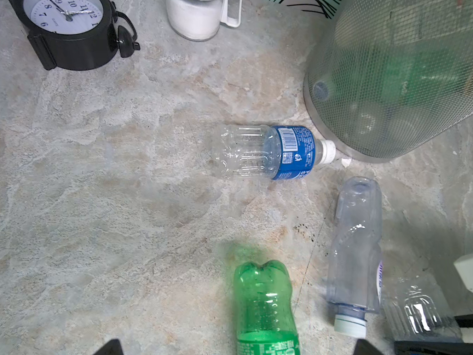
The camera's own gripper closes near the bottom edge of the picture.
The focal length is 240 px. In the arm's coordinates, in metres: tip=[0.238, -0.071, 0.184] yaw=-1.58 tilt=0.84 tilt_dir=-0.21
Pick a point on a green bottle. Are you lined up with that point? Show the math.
Green bottle: pixel (266, 343)
Going straight down, the gripper lands at: (199, 322)
Gap right in the picture ~ 0.053 m
Gap up in the picture ~ -0.013 m
Picture right, in the arm's axes = (cos(yaw), sin(yaw)) = (cos(-1.58), sin(-1.58)) = (-0.009, -1.000)
Picture up, in the arm's axes = (-sin(yaw), cos(yaw)) = (1.000, -0.009)
Move = gap right * picture right + gap up * picture up = 0.053 * (-0.009, -1.000) + (-0.013) * (1.000, -0.009) = (-0.013, -0.053) m
Goal = tip + move = (0.238, -0.071) + (-0.013, -0.053) = (0.225, -0.124) m
Length of the move = sqrt((-0.013)**2 + (-0.053)**2) = 0.055 m
Lined up (within 0.02 m)? 0.055 >= 0.02, so no
